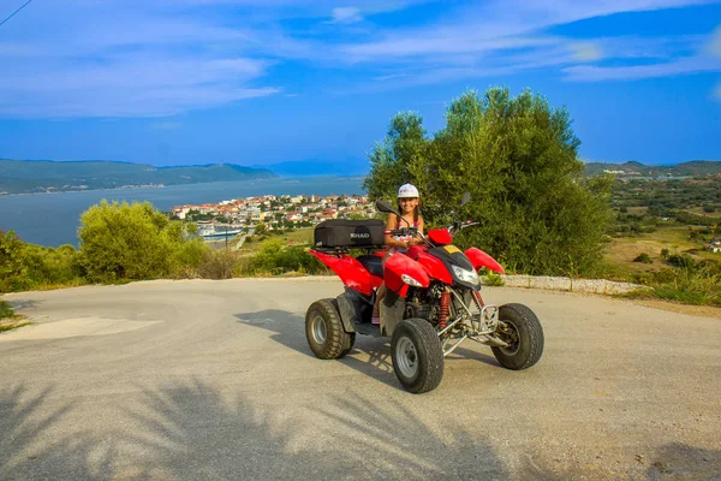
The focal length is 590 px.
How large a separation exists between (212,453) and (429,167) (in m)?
15.6

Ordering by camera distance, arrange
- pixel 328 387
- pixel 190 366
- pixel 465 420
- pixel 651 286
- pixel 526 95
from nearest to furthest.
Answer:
1. pixel 465 420
2. pixel 328 387
3. pixel 190 366
4. pixel 651 286
5. pixel 526 95

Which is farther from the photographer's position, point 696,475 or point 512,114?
point 512,114

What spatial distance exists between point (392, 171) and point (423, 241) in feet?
44.5

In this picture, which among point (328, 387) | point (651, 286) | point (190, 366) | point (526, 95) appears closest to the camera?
point (328, 387)

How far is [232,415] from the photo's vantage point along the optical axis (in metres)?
4.89

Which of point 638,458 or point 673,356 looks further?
point 673,356

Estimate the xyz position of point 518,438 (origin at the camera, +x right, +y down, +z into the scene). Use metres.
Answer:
(1.12, 1.40, 4.18)

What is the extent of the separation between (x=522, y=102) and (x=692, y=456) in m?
16.5

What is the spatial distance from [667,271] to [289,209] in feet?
98.1

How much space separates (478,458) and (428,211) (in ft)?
49.1

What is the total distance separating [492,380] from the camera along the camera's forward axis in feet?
18.5

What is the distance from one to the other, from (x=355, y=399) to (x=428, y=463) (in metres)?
1.54

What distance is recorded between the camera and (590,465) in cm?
371

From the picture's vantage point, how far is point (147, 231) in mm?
21703

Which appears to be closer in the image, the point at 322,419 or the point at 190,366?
the point at 322,419

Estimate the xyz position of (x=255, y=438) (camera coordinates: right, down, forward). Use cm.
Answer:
(-77, 145, 435)

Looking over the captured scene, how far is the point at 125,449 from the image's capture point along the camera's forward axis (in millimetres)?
4199

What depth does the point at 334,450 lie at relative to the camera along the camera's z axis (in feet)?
13.3

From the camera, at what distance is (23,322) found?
1069cm

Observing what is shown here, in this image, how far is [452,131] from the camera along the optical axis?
18812 millimetres

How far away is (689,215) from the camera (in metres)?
33.8

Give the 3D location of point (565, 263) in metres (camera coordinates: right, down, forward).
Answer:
(5.66, 0.65, 16.34)
